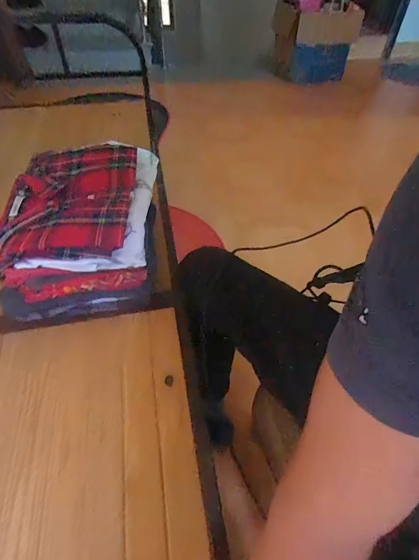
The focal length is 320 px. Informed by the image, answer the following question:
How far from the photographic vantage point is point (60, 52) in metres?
1.153

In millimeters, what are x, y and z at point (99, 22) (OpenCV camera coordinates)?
(-338, -792, 989)

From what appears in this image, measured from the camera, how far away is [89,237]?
0.528 meters

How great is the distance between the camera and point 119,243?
0.534m

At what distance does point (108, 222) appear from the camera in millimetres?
546

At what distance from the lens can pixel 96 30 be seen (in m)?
1.011

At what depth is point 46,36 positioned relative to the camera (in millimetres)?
1112

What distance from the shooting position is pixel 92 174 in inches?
25.57

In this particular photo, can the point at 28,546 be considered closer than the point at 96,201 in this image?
Yes

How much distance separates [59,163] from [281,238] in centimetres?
83.3

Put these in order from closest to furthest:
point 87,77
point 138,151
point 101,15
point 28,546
point 28,546
point 138,151
point 101,15
point 87,77

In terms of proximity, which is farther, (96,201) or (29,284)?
(96,201)

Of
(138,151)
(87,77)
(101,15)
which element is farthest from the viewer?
(87,77)

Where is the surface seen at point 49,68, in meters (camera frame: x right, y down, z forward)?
(-0.603, -0.799, 1.228)

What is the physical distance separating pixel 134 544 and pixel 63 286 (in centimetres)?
37.4

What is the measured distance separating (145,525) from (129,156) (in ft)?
2.010

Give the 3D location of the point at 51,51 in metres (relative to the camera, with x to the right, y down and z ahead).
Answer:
(-0.564, -0.820, 1.162)

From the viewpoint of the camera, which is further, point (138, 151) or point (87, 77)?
point (87, 77)

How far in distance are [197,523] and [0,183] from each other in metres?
1.453

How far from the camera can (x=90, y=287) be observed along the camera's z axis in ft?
1.790

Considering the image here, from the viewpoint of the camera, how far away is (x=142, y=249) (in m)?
0.549

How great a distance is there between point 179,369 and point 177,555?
0.232 meters

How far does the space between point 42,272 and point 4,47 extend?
4.059ft
